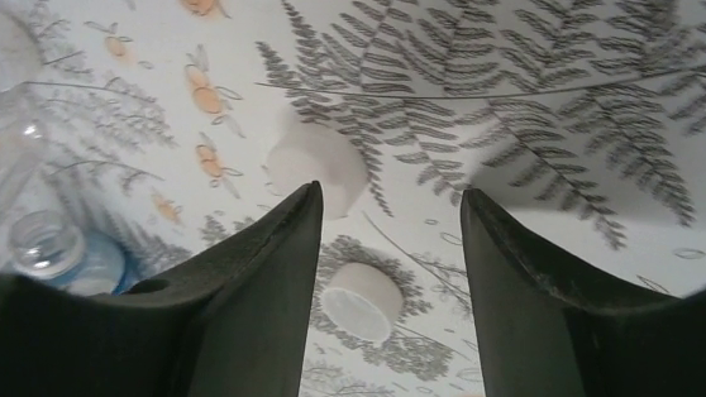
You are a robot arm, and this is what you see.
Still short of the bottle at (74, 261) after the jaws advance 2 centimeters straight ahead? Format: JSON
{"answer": true}

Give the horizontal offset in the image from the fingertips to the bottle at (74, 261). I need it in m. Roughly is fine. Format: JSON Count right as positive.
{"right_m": -0.17}

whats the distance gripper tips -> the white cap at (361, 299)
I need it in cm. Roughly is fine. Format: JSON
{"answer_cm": 6}

